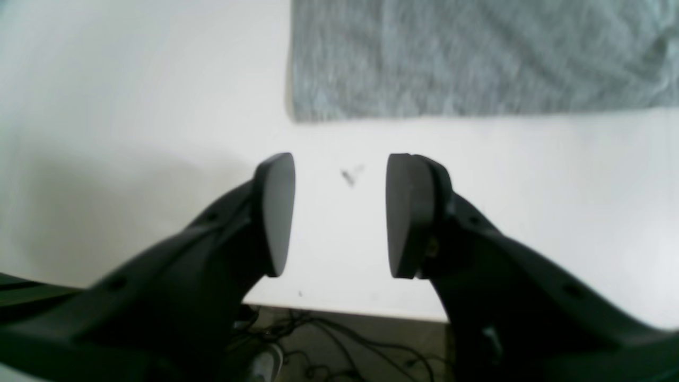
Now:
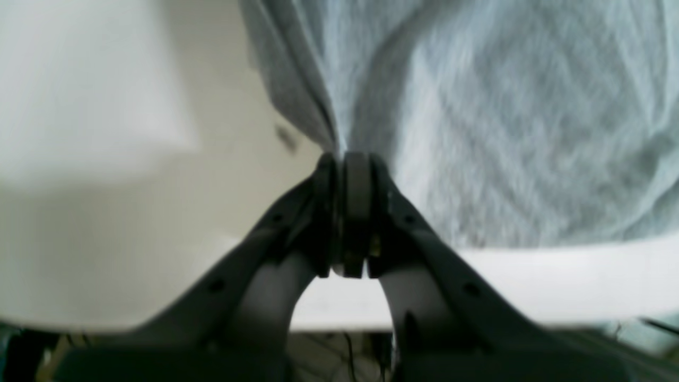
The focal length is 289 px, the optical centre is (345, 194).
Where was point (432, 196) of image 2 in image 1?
hidden
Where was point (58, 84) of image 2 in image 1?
[223, 147]
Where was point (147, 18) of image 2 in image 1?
[269, 105]
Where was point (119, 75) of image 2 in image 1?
[253, 140]
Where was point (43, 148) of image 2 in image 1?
[214, 184]
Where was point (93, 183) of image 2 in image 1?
hidden
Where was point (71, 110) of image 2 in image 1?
[229, 162]
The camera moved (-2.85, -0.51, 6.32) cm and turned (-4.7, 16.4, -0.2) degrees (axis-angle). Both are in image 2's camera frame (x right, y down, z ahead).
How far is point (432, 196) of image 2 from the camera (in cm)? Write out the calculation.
In image 1: hidden, so can't triangulate
Estimated depth ≈ 14.3 cm
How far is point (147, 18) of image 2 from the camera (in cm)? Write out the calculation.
In image 1: (269, 105)
Lens distortion: small
With the camera's turn undone = (269, 105) rotated by (4.7, -16.4, 0.2) degrees = (166, 64)
Parallax in y = 64 - 18 = 46 px
Pixels from centre = 64 - 194 = -130 px
Depth = (focal length × move down - pixels from centre × move ahead) / parallax = (289 × (-0.51) - (-130) × 6.32) / 46 = (-147.39 - (-821.6)) / 46 = 674.21 / 46 = 14.7 cm
